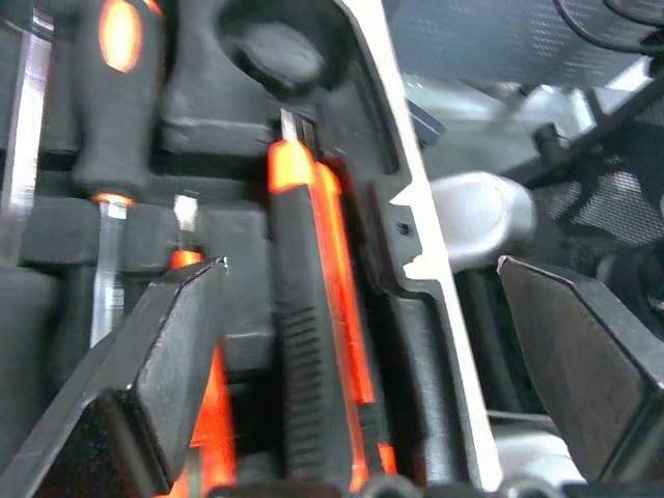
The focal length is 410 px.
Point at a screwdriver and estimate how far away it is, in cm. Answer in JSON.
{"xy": [118, 38], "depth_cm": 13.2}
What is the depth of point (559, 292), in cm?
7.8
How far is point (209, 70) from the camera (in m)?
0.146
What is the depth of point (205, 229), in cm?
12.2
